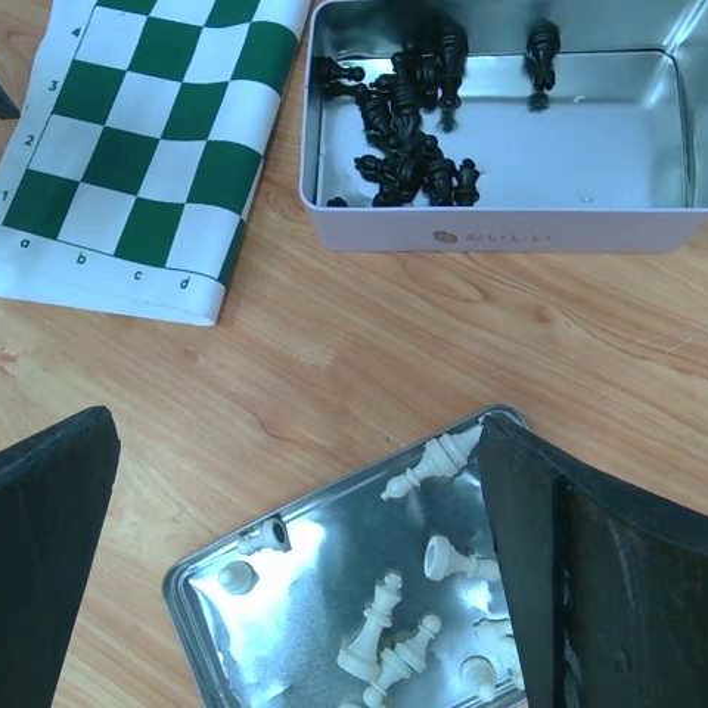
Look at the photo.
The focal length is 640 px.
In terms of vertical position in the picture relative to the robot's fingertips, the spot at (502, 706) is further down.
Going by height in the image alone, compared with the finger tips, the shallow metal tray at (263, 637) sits lower.
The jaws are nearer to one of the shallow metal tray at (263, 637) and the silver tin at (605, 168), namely the shallow metal tray.
